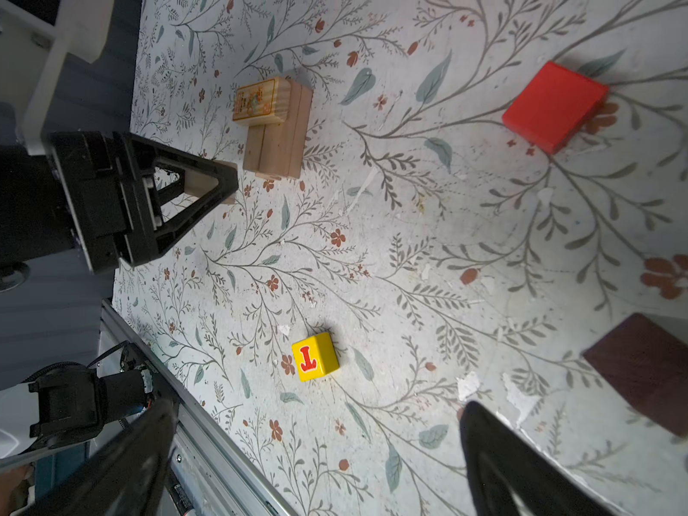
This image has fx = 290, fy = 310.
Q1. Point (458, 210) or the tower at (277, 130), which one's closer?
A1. point (458, 210)

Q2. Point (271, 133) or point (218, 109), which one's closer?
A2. point (271, 133)

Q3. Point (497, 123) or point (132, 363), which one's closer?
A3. point (497, 123)

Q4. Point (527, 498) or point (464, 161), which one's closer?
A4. point (527, 498)

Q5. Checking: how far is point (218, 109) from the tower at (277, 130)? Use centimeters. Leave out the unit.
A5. 16.6

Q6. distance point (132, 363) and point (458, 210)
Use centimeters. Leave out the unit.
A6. 56.5

